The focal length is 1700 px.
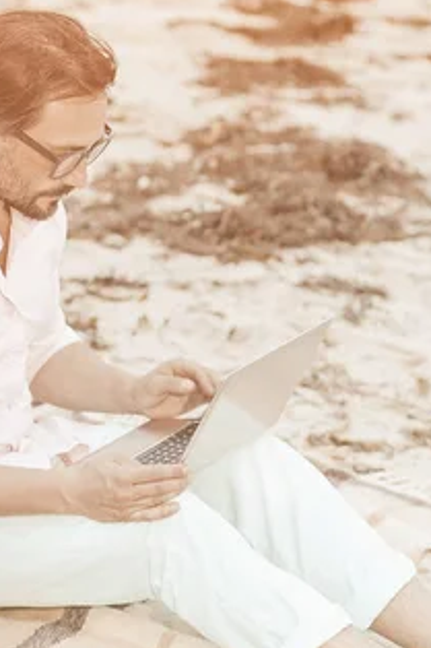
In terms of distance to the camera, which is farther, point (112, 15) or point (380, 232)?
point (112, 15)

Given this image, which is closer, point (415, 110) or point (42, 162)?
point (42, 162)

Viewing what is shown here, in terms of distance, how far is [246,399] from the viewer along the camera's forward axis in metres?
2.94

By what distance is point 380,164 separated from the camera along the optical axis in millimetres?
6340

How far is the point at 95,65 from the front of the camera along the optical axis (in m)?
2.86

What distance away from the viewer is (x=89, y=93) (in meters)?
2.87

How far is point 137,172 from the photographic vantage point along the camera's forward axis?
631 cm

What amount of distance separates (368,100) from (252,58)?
28.3 inches

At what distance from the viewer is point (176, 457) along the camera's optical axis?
119 inches

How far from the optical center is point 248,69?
7517 mm

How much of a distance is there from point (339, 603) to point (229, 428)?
1.25ft

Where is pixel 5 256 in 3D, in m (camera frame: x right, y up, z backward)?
(-0.38, 0.12, -3.03)

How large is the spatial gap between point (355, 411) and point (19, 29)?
6.32ft

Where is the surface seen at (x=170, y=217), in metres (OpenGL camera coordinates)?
(-0.16, 0.37, -5.88)

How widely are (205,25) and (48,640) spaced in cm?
530

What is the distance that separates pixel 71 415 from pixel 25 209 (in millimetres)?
1408

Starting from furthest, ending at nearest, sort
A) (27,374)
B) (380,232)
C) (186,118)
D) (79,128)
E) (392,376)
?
(186,118) → (380,232) → (392,376) → (27,374) → (79,128)

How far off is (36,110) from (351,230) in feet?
9.98

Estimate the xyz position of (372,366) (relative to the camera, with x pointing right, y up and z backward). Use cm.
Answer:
(44, -12, -477)

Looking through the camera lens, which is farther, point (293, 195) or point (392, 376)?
point (293, 195)

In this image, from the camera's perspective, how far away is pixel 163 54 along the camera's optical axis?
7651 millimetres

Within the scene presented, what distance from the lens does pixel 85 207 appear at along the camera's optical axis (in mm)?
6009

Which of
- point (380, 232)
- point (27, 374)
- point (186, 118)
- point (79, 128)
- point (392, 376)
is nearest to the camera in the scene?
point (79, 128)
